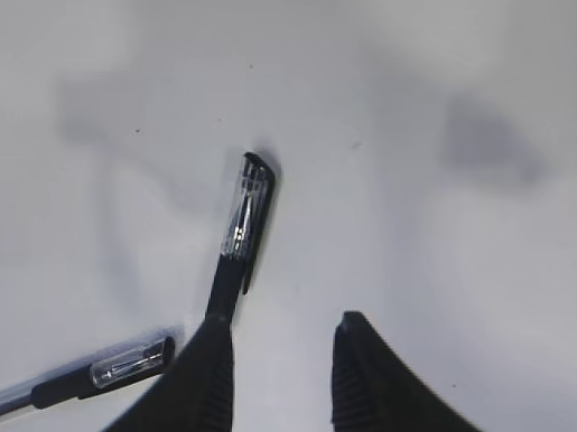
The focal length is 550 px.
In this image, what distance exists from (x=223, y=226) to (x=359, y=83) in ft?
0.230

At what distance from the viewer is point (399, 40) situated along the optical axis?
0.178 metres

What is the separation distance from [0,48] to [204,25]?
0.281ft

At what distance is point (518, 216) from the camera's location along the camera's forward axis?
0.178 metres

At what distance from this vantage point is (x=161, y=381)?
0.290 ft

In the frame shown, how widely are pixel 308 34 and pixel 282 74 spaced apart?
16mm

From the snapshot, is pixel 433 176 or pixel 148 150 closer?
pixel 433 176

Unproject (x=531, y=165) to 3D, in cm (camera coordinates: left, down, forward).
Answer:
(-7.6, -1.6, 17.4)

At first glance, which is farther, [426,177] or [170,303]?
[170,303]

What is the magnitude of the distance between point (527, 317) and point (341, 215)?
0.227ft

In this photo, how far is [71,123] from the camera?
211 mm

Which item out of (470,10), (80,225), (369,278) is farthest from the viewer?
(80,225)

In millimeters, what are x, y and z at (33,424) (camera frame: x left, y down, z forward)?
(109, 89, 235)

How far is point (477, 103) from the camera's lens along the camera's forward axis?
0.575 ft

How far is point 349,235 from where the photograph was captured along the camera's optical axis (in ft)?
0.629

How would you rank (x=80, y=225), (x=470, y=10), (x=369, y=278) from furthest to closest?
(x=80, y=225) → (x=369, y=278) → (x=470, y=10)

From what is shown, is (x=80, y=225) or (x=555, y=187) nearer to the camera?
(x=555, y=187)

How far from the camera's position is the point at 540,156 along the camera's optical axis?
173 millimetres

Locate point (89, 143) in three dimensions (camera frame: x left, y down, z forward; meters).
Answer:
(0.076, -0.028, 0.211)

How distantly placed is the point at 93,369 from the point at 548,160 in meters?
0.181

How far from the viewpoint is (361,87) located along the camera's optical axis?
18.3 centimetres

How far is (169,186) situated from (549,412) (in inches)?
6.03

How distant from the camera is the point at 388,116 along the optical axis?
18.2 centimetres
